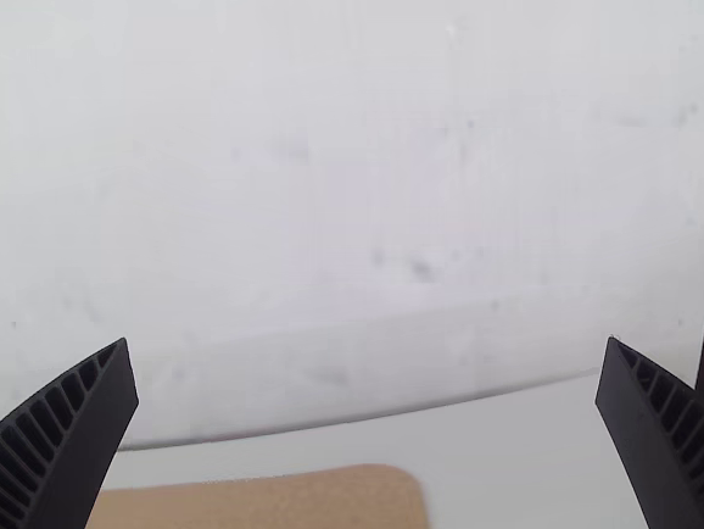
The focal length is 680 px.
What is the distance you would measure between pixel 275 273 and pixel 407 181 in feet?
0.598

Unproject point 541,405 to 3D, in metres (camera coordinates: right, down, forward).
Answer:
(0.156, 0.116, 0.527)

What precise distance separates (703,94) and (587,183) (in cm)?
20.0

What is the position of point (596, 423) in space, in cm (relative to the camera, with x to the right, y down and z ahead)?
(19.3, 12.6, 49.1)

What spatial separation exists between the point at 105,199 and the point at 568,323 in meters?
0.586

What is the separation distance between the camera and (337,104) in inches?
26.85

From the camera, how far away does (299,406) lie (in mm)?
848

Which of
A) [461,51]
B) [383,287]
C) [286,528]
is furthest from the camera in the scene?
[383,287]

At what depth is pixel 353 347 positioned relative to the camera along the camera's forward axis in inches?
32.12

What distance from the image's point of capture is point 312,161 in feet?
2.324

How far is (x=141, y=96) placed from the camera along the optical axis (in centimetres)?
65.9

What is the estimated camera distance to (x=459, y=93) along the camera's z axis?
685mm

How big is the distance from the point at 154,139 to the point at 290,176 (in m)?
0.156

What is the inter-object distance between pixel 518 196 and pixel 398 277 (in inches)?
6.55

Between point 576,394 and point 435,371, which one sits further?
point 435,371

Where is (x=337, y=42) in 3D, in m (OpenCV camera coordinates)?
(-0.016, -0.227, 0.652)

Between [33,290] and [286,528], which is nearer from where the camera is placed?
[286,528]

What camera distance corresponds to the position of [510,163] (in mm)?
725

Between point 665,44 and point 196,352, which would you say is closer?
point 665,44

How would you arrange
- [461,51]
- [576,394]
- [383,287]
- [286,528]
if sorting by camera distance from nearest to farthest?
[286,528], [576,394], [461,51], [383,287]

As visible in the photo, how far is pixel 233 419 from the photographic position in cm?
85.0

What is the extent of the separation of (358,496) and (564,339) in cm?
46.3

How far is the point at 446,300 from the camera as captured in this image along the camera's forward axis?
797 mm
